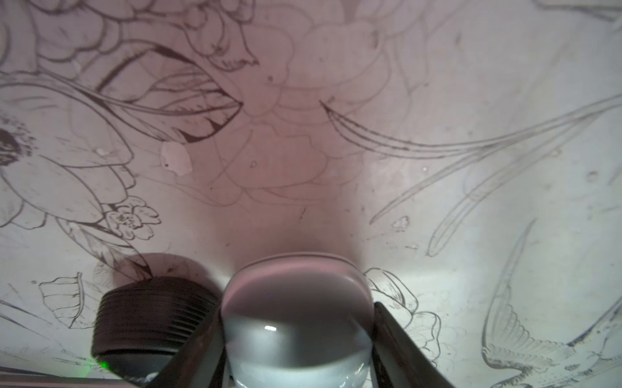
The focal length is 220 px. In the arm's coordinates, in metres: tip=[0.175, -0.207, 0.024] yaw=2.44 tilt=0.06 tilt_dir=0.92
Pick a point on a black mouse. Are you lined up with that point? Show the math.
Black mouse: at (151, 319)
Going straight down, the gripper lands at: (301, 283)
Gap right in the picture ≈ -0.063 m
Gap up in the picture ≈ 0.000 m
Picture right, in the arm's axes = (cos(yaw), sin(yaw)) = (cos(2.44), sin(2.44)) = (-0.764, 0.645)
Picture up, in the arm's axes = (-sin(yaw), cos(yaw)) = (-0.645, -0.764)
Move = gap right · picture right + gap up · picture up = -0.063 · (-0.764, 0.645) + 0.000 · (-0.645, -0.764) = (0.048, -0.041) m
Goal = tip + move = (0.175, -0.207) + (0.048, -0.041) = (0.223, -0.248) m
Distance to move = √(0.048² + (-0.041)²) = 0.063 m
Lined up (within 0.02 m)? 0.063 ≥ 0.02, so no
